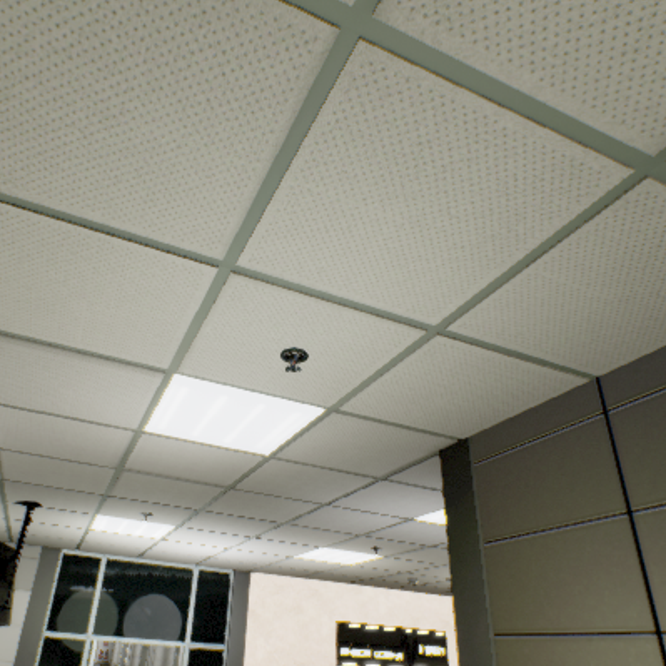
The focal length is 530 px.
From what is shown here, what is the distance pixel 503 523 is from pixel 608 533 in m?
0.65

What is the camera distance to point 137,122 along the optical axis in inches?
62.2

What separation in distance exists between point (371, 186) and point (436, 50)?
0.44 metres

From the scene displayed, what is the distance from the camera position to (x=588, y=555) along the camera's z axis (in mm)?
2654

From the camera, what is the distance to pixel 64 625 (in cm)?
749

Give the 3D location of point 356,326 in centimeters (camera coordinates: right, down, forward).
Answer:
(9, -2, 249)

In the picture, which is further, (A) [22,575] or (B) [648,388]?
(A) [22,575]

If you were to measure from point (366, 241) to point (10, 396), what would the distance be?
253 cm

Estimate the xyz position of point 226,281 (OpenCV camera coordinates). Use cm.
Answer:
(-45, -21, 221)

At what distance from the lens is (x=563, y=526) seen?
9.25 ft

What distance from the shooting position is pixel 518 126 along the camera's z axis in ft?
5.41

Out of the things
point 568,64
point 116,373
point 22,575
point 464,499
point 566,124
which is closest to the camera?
point 568,64

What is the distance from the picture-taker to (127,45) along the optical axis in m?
1.40

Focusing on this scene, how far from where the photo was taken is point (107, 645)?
2646cm

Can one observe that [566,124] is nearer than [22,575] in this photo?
Yes

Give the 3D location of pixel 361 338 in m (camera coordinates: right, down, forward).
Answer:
(0.12, 0.03, 2.58)

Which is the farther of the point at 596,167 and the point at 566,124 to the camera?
the point at 596,167

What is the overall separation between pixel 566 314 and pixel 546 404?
90cm

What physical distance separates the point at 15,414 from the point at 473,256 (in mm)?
3081

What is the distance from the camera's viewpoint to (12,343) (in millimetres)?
2599

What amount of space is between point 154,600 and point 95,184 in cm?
853

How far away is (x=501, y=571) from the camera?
306 cm

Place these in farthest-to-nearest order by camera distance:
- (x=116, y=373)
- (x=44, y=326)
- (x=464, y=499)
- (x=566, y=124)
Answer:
(x=464, y=499)
(x=116, y=373)
(x=44, y=326)
(x=566, y=124)
